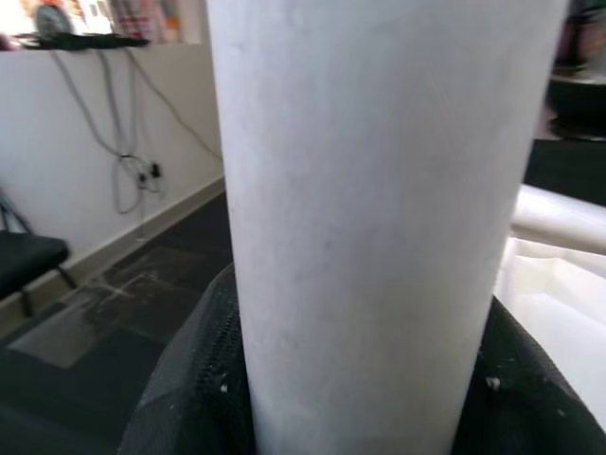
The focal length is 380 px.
Input: From the camera, how far is the spot at pixel (206, 353)?
Output: Approximately 6.0 centimeters.
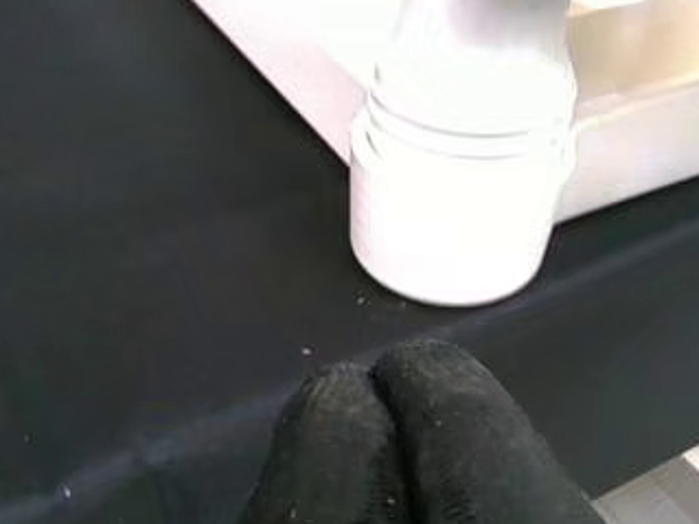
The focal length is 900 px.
Input: From the camera, how far is the spot at pixel (450, 66)?
Output: Approximately 21.2 centimeters.
